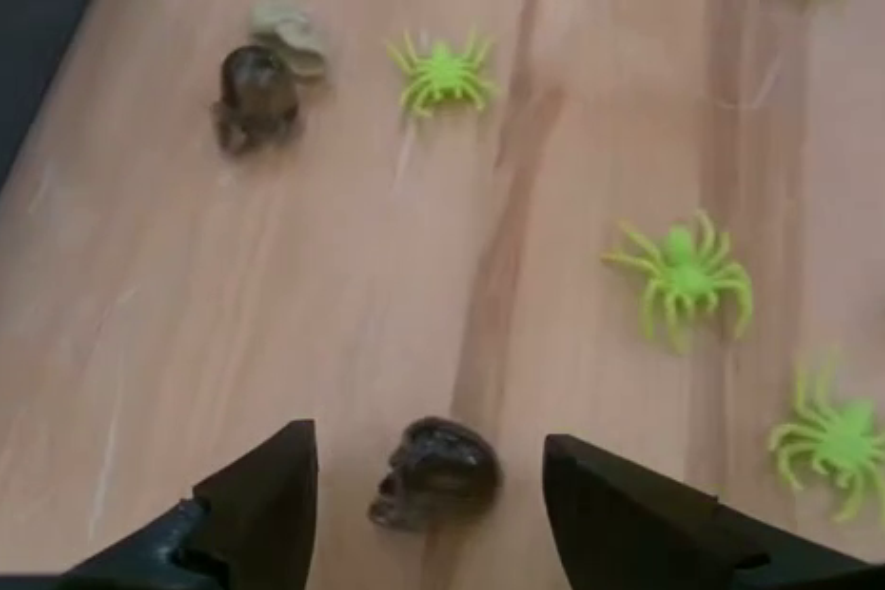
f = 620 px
how far r the fingers from the green spider at pixel 691,273
0.073 meters.
to point at the dark brown trinket at pixel 442,482 how must the gripper move in left right and up down
Right by 0.003 meters, then down by 0.006 meters.
